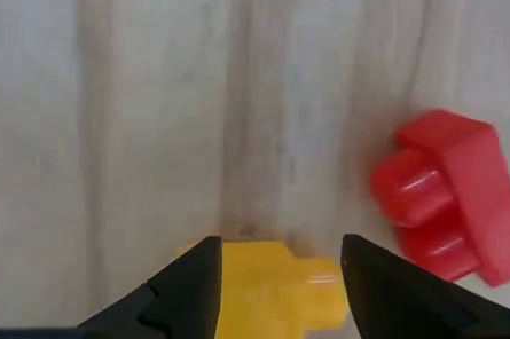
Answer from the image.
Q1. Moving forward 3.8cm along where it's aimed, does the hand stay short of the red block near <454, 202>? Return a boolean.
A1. false

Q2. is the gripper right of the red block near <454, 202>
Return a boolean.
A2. false

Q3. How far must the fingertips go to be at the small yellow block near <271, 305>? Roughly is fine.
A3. 2cm

